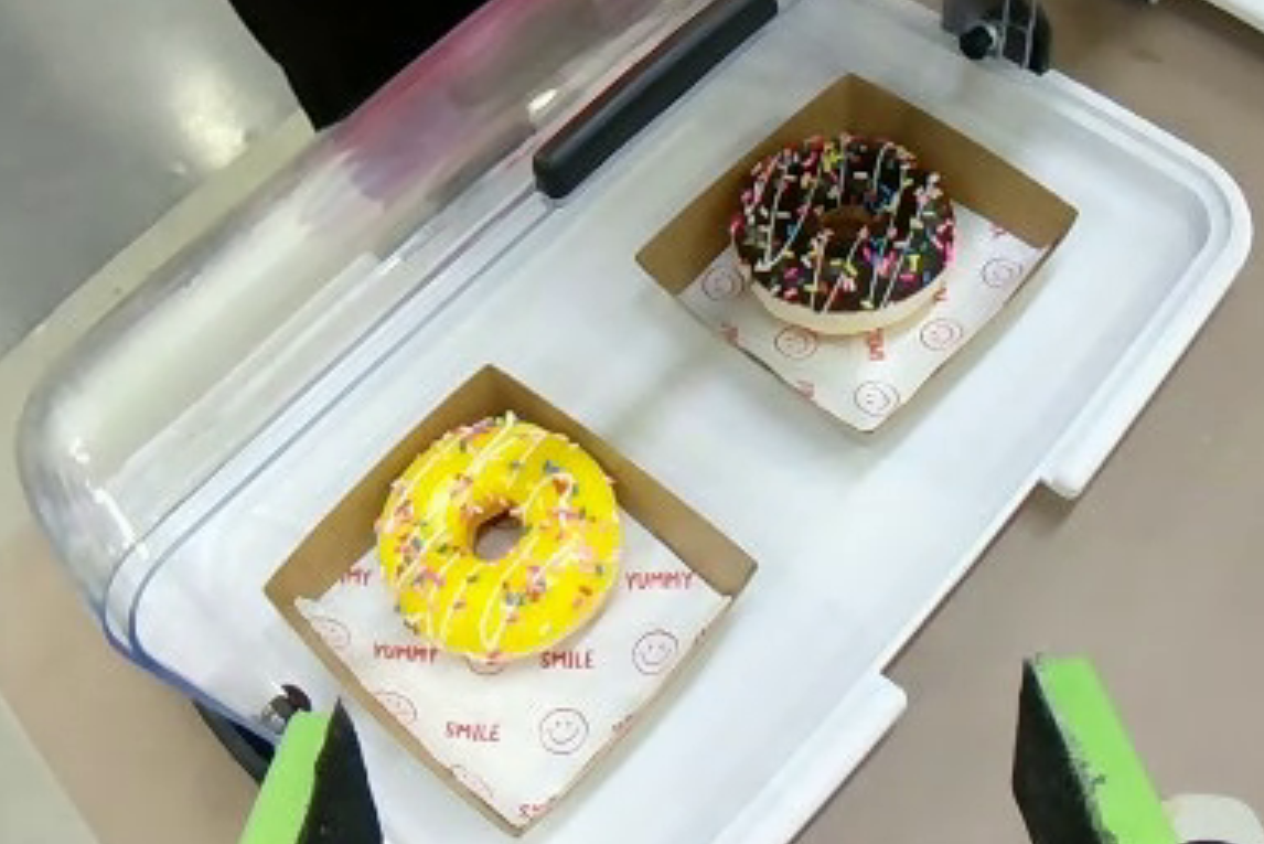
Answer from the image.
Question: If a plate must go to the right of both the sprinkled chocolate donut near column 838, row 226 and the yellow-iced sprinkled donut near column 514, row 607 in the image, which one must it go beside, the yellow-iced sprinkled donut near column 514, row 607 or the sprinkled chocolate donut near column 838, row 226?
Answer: the sprinkled chocolate donut

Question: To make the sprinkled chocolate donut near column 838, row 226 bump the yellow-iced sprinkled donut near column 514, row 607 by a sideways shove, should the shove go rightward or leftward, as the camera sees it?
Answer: leftward

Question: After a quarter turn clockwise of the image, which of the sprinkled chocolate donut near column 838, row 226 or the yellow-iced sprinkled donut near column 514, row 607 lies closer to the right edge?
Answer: the sprinkled chocolate donut

